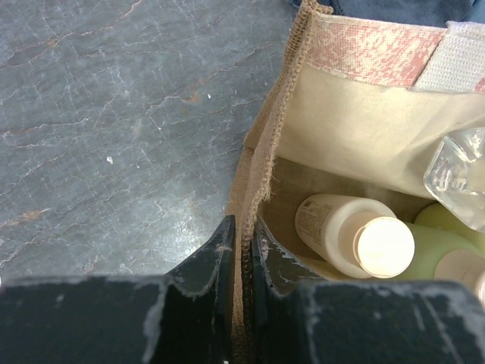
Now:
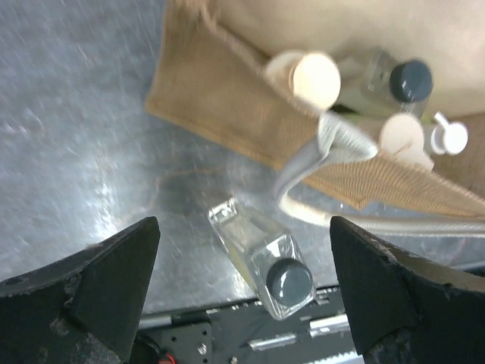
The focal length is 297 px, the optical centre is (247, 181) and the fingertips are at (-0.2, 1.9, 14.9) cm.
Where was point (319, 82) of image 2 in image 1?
[389, 248]
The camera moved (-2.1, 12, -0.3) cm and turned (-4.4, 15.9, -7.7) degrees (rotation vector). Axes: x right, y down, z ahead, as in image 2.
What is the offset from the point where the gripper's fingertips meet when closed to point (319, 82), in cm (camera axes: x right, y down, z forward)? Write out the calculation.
Match in image 1: (389, 248)
Lens distortion: small
Without the rotation = (389, 248) rotated by (4.4, -15.9, 7.7) degrees = (289, 231)
Parallax in y = 231 - 82 = 149 px
Pixels from centre = 231 - 181 = 50 px
Depth = (focal length * move down - pixels from centre * move ahead) / parallax = (297 * 12 - 50 * (-0.3)) / 149 = (3564 - (-15)) / 149 = 3579 / 149 = 24.0 cm
Right of the camera = (x - centre x) * depth / focal length = (319 - 247) * 24.0 / 297 = 5.8 cm
Down from the camera = (y - centre y) * depth / focal length = (82 - 181) * 24.0 / 297 = -8.0 cm
From the fingertips = (right, down, depth) - fingertips = (5.8, -8.0, 24.0) - (-0.2, 1.9, 14.9) = (6.0, -9.9, 9.1) cm
Between the fingers? no
